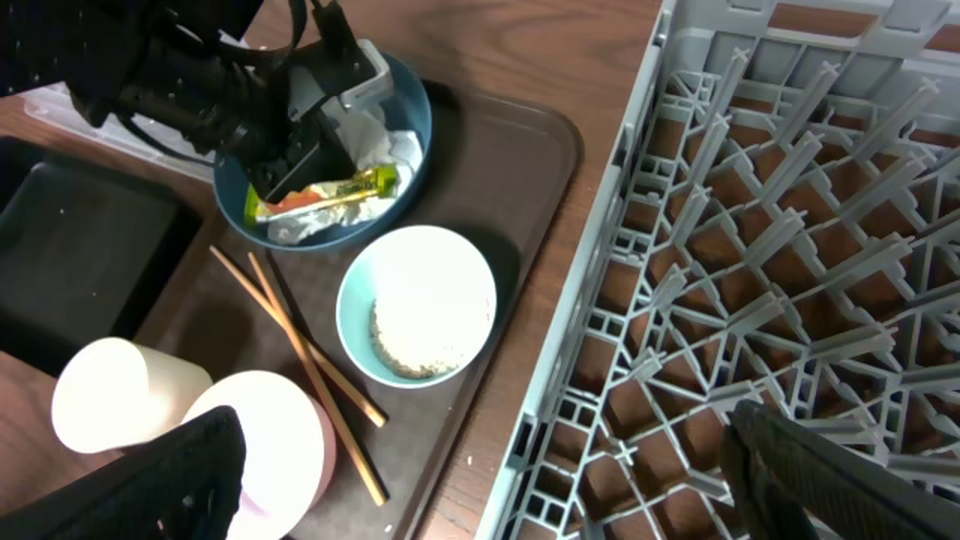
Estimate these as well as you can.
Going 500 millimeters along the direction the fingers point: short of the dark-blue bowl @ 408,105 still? Nope
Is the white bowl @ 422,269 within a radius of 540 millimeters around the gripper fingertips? Yep
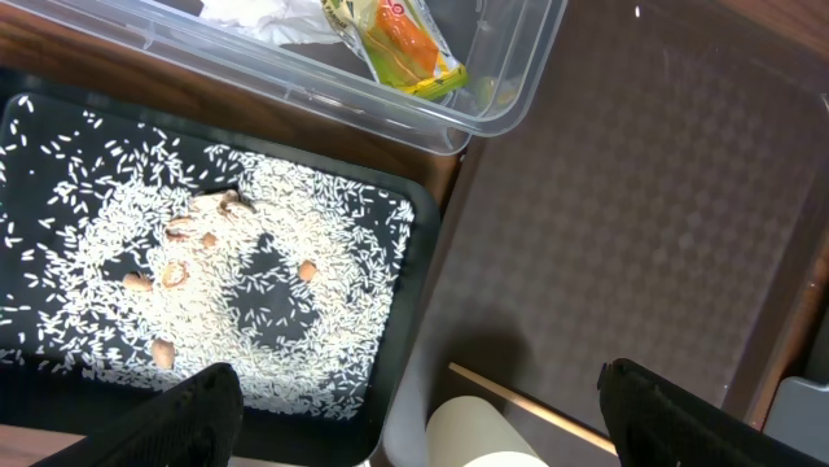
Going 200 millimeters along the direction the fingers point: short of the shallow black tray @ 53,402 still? Nope
